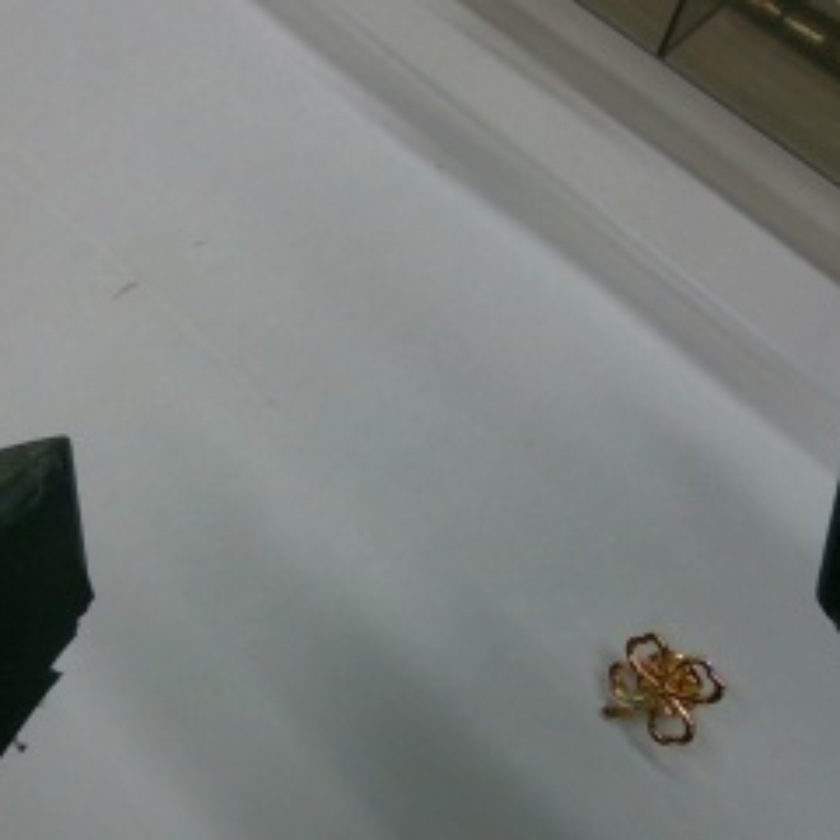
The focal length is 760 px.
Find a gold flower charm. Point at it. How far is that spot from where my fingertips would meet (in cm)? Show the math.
Where the fingertips would meet: pixel (447, 463), depth: about 11.2 cm
Gold flower charm: pixel (663, 684), depth: about 13.6 cm
Ahead = object depth - fingertip depth = 13.6 - 11.2 = 2.4 cm
Right of the fingertips: about 4.1 cm
Down from the fingertips: about 4.1 cm
Distance = sqrt(ahead^2 + right^2 + down^2) = sqrt(2.4^2 + 4.1^2 + 4.1^2) = 6.3 cm
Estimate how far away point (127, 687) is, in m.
0.136
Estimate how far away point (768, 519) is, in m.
0.152
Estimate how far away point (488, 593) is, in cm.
14.4
